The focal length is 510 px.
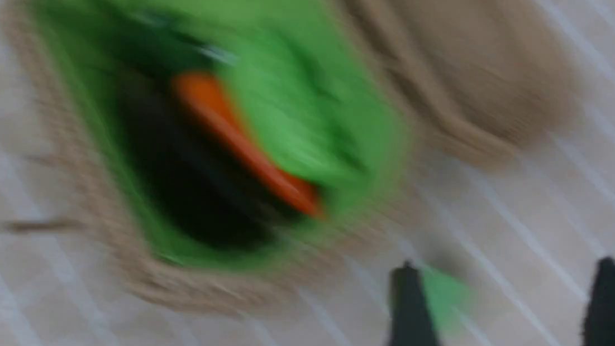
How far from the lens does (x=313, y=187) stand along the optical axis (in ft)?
1.044

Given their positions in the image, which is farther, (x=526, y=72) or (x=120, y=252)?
(x=526, y=72)

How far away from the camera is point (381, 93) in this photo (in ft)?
0.857

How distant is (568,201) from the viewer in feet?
1.258

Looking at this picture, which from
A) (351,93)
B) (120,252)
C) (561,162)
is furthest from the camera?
(561,162)

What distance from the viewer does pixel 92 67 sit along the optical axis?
0.320m

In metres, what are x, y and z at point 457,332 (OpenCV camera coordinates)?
(0.103, 0.110, 0.347)

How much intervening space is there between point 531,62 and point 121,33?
280mm

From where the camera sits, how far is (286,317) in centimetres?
34.1

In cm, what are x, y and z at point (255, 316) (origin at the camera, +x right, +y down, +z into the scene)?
(-3.5, 9.6, 33.9)

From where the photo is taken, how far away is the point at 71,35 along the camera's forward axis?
304mm

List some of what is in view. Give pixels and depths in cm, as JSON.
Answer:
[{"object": "carrot", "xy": [243, 140], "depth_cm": 31.7}]

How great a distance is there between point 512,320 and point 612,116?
0.616 ft

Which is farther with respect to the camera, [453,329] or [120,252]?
[453,329]

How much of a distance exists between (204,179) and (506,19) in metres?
0.235

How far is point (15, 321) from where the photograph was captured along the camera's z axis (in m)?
0.341

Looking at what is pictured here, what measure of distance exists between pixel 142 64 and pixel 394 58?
0.175 meters

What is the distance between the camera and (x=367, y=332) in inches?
13.44
